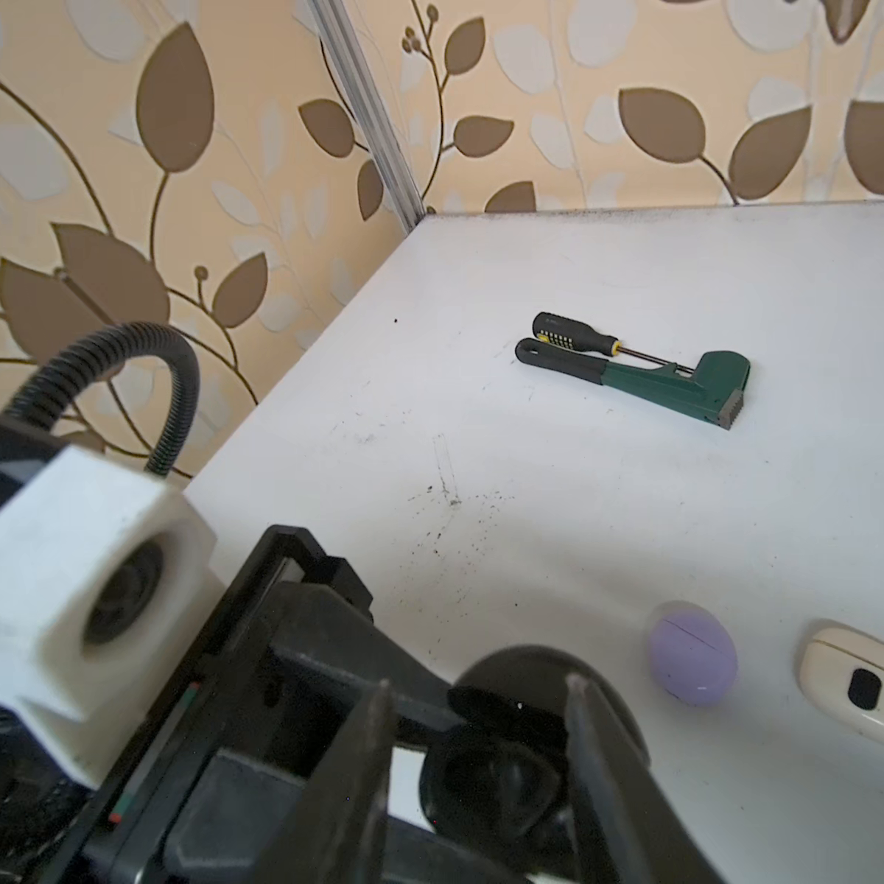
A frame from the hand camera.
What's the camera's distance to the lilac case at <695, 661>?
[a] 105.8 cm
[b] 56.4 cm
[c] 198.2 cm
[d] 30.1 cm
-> d
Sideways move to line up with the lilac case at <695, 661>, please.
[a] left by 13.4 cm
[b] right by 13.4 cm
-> b
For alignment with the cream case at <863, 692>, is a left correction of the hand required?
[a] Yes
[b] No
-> b
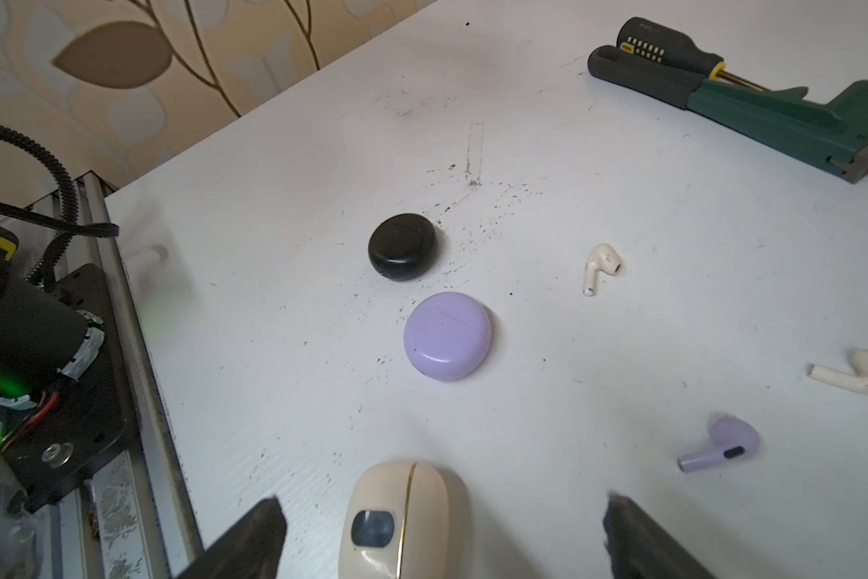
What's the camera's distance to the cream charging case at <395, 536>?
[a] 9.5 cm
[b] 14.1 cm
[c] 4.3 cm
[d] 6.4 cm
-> b
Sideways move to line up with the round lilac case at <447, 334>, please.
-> right by 0.4 cm
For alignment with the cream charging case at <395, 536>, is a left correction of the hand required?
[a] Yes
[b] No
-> a
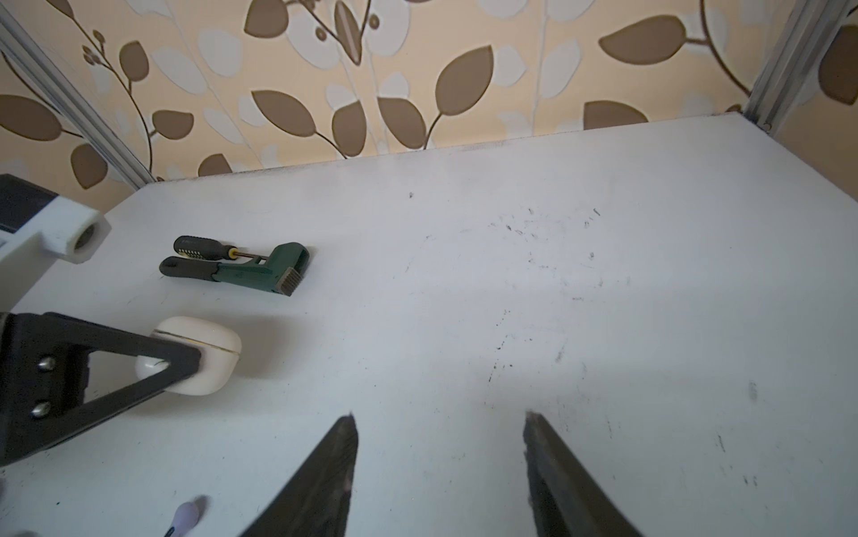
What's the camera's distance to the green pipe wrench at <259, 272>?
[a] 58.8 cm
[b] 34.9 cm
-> b
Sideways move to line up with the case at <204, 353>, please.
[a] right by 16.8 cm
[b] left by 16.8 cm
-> b
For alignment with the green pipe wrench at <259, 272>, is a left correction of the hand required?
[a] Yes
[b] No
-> a
